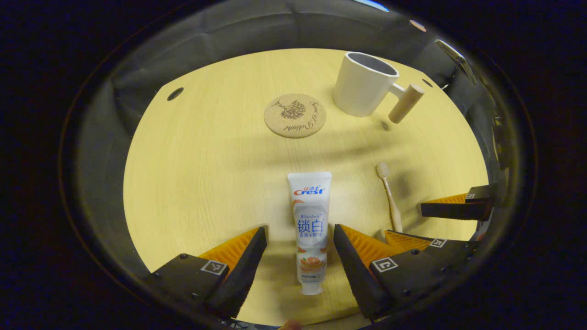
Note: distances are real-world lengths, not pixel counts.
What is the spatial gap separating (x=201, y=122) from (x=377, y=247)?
1.023 ft

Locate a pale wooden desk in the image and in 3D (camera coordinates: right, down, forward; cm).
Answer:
(192, 151), at (-16.2, -3.0, 19.4)

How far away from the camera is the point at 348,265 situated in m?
0.090

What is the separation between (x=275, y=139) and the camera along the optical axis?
0.658 feet

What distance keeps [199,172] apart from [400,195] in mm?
302

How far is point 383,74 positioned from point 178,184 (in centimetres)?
34.4

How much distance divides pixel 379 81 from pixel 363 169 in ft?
0.468

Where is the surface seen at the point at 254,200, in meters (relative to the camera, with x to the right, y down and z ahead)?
(-0.048, 0.045, 0.174)

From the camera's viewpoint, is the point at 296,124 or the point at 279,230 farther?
the point at 296,124

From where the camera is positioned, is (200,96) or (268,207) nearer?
(268,207)

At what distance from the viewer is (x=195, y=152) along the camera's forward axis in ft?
0.635

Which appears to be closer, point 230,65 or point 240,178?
point 240,178

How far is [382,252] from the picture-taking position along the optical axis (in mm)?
82

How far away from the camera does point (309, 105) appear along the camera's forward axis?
215 mm

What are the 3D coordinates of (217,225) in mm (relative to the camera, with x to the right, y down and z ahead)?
(-101, 86, 162)

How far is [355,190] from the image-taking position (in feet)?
0.587

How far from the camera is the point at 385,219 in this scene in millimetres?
165

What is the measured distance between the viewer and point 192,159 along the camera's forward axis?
7.48 inches
